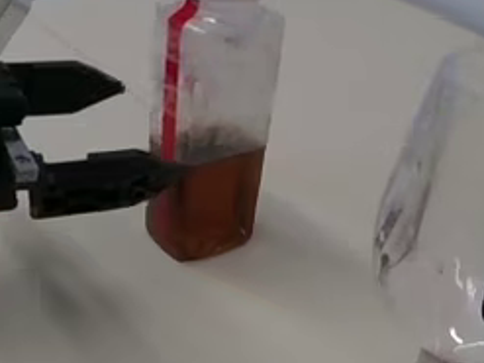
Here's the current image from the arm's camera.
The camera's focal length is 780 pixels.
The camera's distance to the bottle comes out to 0.34 m.
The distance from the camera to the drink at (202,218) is 0.40 m.
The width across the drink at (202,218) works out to 0.06 m.
